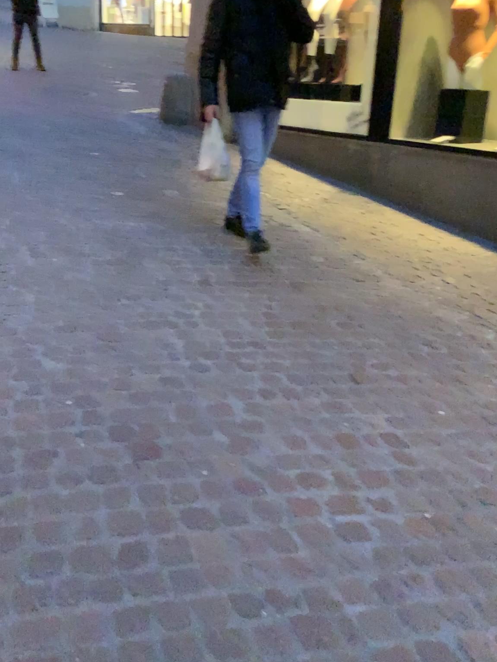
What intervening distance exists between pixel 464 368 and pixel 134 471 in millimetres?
1702

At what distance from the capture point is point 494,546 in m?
1.94

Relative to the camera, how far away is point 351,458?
225 cm

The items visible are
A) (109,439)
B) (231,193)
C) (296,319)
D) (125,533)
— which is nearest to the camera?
(125,533)

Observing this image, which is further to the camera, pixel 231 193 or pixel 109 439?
pixel 231 193

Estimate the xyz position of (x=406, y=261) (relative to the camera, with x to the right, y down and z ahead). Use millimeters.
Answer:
(1000, -442, 4350)

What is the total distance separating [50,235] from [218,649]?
3029 millimetres

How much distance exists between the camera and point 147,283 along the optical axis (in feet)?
11.4

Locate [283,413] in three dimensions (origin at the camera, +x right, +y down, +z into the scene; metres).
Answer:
(0.12, 0.29, 2.45)

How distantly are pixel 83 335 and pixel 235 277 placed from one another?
1101 millimetres

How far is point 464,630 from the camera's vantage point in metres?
1.63

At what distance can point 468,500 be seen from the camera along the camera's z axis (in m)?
2.13

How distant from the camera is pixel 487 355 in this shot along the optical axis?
3255 mm

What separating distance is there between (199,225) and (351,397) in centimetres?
214

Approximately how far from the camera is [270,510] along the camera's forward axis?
76.0 inches

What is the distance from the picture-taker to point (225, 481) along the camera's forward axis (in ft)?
6.64

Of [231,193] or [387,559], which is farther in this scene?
[231,193]

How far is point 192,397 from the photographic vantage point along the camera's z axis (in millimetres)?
2463

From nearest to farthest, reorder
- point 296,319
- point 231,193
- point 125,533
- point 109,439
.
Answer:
point 125,533
point 109,439
point 296,319
point 231,193

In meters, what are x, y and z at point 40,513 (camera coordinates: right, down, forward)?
(-0.55, 0.48, 1.80)

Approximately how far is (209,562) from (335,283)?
2.36m

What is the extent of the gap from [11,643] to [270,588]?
594 mm
